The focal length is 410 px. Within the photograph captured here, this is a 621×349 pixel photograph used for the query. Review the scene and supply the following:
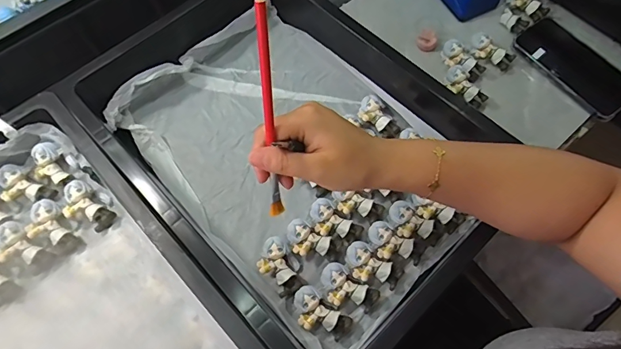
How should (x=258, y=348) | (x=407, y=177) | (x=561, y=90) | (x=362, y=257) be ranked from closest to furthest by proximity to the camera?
(x=407, y=177) → (x=258, y=348) → (x=362, y=257) → (x=561, y=90)

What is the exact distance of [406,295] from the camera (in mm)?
437

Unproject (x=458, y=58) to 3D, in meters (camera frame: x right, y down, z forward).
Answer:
(0.202, -0.158, 0.551)

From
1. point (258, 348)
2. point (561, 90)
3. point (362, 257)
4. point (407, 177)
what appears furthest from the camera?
point (561, 90)

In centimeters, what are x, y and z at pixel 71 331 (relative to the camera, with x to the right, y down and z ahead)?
(-22.9, 15.1, 40.9)

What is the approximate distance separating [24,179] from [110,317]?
0.611ft

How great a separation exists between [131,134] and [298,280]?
0.937 ft

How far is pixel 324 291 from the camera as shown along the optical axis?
17.33 inches

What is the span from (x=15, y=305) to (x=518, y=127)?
0.61 meters

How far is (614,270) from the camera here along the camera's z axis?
0.31 meters

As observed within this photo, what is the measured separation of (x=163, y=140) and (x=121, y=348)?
0.813 ft

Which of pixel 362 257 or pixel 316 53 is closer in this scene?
pixel 362 257

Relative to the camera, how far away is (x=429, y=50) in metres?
0.58

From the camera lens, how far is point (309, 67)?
570 millimetres

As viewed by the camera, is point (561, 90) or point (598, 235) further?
point (561, 90)

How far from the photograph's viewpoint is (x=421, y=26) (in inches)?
22.91

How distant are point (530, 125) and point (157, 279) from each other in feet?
1.59

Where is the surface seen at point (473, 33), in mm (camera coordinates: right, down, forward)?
(236, -204, 585)

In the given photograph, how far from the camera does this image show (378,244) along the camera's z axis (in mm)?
445

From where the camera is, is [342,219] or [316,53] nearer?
[342,219]

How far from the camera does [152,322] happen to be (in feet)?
1.35

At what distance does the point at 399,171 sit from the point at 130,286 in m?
0.30

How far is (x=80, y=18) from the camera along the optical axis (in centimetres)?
55.1
